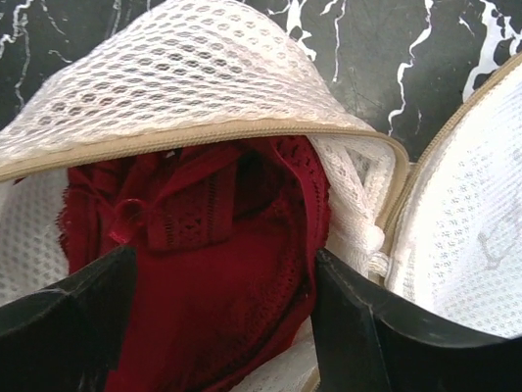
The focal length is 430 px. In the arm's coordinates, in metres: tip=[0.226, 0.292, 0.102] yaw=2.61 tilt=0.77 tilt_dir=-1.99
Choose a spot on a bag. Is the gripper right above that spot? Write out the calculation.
Bag: at (521, 199)
Where the gripper would land: (220, 252)
Error right in the picture ≈ 0.140 m
Error up in the picture ≈ 0.014 m
Picture right, in the arm's axes = (cos(yaw), sin(yaw)) = (cos(2.61), sin(2.61)) = (-0.862, 0.507)
Picture up, in the arm's axes = (-sin(yaw), cos(yaw)) = (-0.507, -0.862)
Move = error right · picture right + error up · picture up = 0.140 · (-0.862, 0.507) + 0.014 · (-0.507, -0.862) = (-0.128, 0.059) m
Goal = tip + move = (0.226, 0.292) + (-0.128, 0.059) = (0.098, 0.351) m
Distance to move = √((-0.128)² + 0.059²) = 0.141 m
Lined up (within 0.02 m)? 0.141 ≥ 0.02, so no
